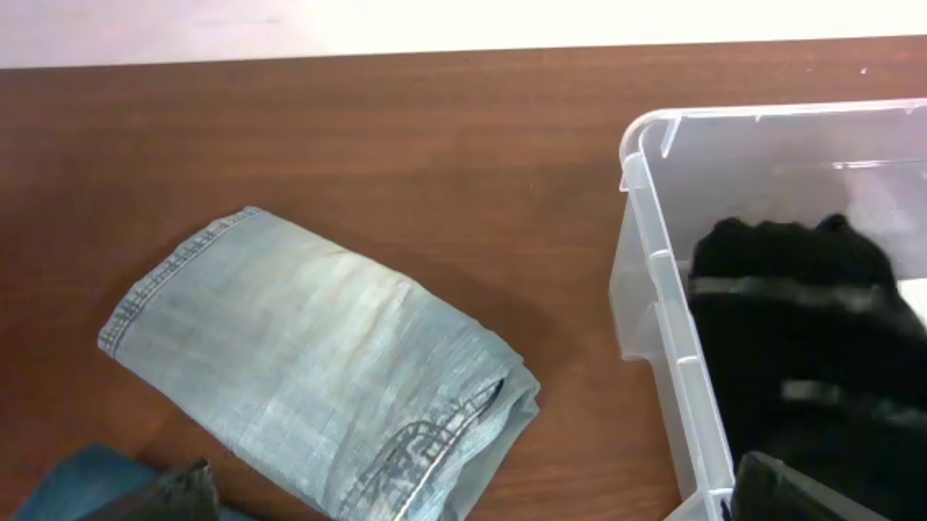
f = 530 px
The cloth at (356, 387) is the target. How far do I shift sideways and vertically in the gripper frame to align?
Shift 7.2 centimeters left and 11.1 centimeters down.
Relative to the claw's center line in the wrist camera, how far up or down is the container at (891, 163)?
Offset is 0.7 centimeters up.
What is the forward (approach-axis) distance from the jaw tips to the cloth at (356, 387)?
18.4 centimeters more.
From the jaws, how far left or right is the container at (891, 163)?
Roughly 24.0 centimeters right for the container at (891, 163).
